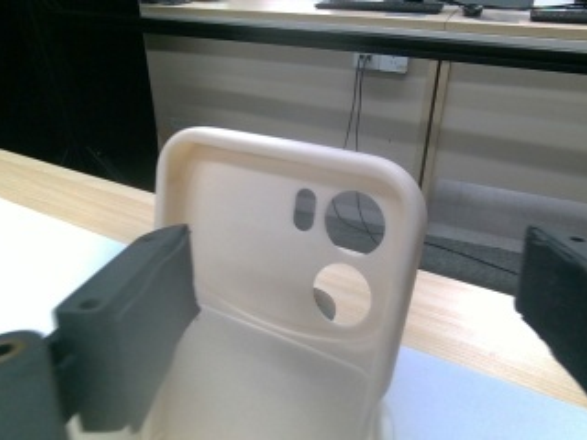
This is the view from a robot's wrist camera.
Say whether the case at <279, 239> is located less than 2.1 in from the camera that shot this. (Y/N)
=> N.
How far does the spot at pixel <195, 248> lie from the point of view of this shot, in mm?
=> 133 mm.
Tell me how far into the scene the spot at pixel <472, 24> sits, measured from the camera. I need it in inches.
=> 40.8 in.
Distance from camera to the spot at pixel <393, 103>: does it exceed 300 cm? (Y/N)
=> N.
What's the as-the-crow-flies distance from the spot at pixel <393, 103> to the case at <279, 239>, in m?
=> 1.247 m.
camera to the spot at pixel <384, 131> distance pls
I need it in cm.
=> 132.0 cm.
